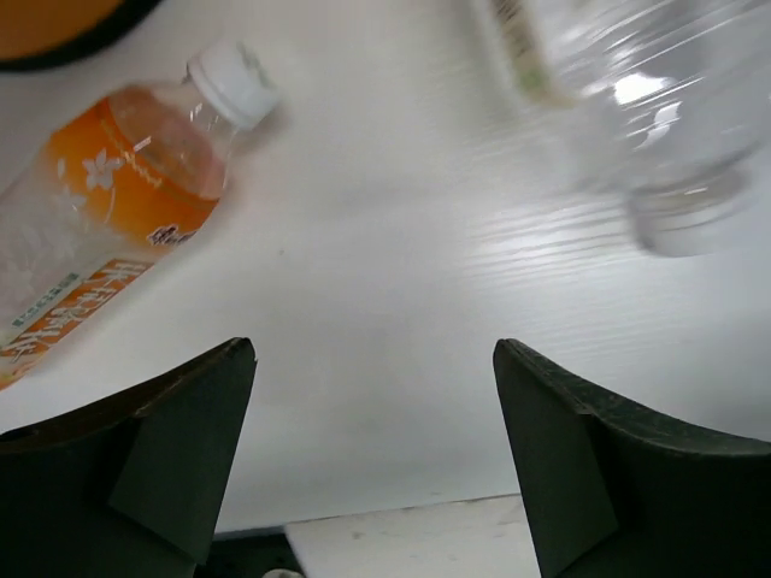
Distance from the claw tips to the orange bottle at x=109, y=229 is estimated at 4.2 in.
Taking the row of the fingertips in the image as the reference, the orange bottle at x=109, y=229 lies above it.
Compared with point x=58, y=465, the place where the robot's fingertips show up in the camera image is higher.
